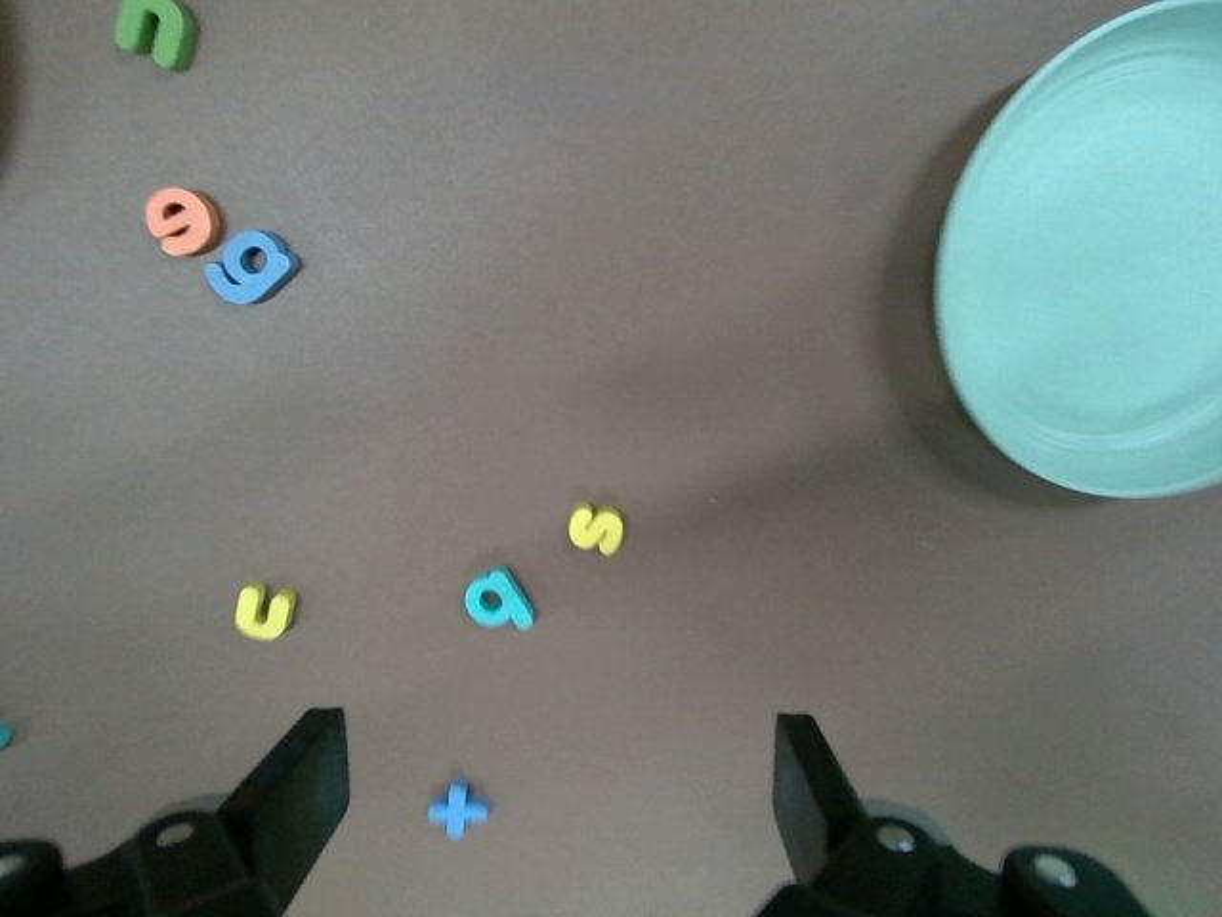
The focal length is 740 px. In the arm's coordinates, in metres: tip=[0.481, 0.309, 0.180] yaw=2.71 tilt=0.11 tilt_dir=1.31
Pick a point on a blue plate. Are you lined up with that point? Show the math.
Blue plate: at (1079, 256)
Going straight down, the gripper lands at: (580, 501)
Error right in the image ≈ 0.220 m
Error up in the image ≈ 0.107 m
Image right, in the arm's axes = (cos(yaw), sin(yaw)) = (cos(2.71), sin(2.71)) = (-0.908, 0.418)
Image up, in the arm's axes = (-sin(yaw), cos(yaw)) = (-0.418, -0.908)
Move = error right × image right + error up × image up = 0.220 × (-0.908, 0.418) + 0.107 × (-0.418, -0.908) = (-0.244, -0.005) m
Goal = tip + move = (0.481, 0.309) + (-0.244, -0.005) = (0.237, 0.304) m
Distance to move = √((-0.244)² + (-0.005)²) = 0.244 m
Lined up (within 0.02 m)? 0.244 ≥ 0.02, so no
